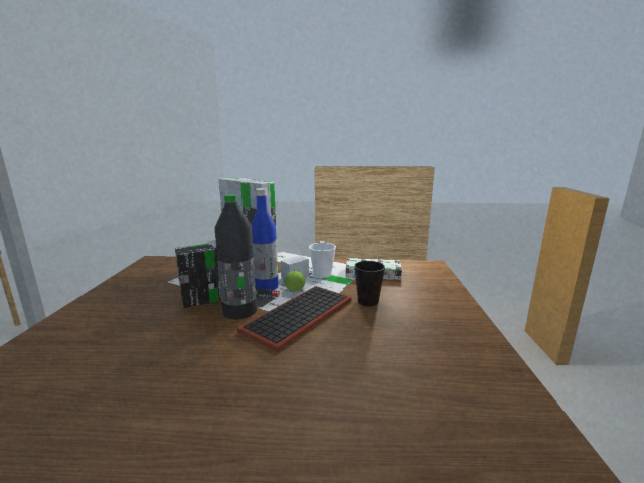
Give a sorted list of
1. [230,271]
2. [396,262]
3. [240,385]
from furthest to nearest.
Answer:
1. [396,262]
2. [230,271]
3. [240,385]

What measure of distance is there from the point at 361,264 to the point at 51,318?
2.698ft

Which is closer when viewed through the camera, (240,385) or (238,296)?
(240,385)

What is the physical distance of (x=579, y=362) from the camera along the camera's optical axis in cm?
170.4

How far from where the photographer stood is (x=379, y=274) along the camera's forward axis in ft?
3.031

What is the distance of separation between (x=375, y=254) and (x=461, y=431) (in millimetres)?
2247

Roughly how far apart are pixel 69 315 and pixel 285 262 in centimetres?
58.9

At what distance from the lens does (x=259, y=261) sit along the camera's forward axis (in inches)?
40.14

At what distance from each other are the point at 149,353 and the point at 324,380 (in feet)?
1.272

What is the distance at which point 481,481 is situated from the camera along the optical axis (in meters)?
0.479

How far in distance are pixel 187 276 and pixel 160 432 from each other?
44.0 cm

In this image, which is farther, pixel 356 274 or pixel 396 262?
pixel 396 262

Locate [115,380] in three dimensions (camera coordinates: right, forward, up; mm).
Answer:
(-398, 673, -268)

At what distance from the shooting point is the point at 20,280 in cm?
177.3

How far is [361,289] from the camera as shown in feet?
3.103

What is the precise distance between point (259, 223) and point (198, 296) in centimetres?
25.8

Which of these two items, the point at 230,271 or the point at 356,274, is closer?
the point at 230,271

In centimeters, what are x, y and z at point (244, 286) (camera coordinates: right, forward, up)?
(-19.5, 87.3, -11.2)

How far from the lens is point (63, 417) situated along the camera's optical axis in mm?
588

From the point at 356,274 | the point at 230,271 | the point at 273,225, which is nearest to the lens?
the point at 230,271

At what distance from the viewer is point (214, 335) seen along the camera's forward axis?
0.822 metres

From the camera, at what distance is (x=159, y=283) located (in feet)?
3.631

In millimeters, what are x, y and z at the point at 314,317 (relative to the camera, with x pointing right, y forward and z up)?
(-19, 867, -188)
